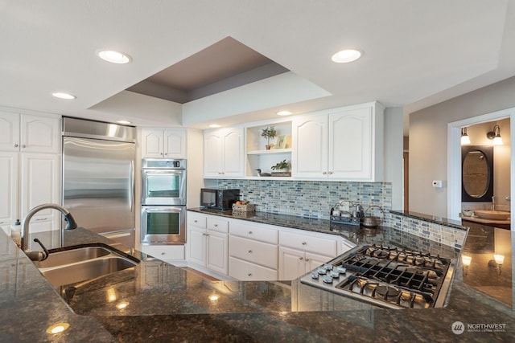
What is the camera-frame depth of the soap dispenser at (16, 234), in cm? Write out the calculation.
Opposite edges: (17, 218), (17, 245)
Real size parallel to the image plane ≈ 19.6 cm
Size in the image = 245 − 218 = 27 px
Focal length ≈ 260 px
Depth = focal length × real size ÷ size in the image = 260 × 19.6 ÷ 27 = 188.7 cm
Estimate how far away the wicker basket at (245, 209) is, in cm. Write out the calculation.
Opposite edges: (232, 209), (255, 208)
Real size parallel to the image plane ≈ 32.8 cm
Size in the image = √((255 − 232)² + (209 − 208)²) = 23 px
Depth = focal length × real size ÷ size in the image = 260 × 32.8 ÷ 23 = 370.8 cm
